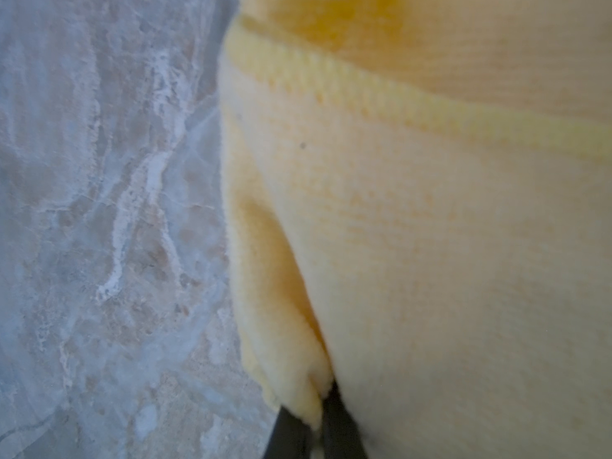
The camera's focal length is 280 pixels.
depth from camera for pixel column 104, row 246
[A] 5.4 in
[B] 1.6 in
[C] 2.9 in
A
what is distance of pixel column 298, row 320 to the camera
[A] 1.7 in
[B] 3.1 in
B
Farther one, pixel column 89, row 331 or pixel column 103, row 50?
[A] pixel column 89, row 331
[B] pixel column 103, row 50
A
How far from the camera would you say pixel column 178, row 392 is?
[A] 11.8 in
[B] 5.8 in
B
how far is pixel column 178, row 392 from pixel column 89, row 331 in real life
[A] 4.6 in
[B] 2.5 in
B
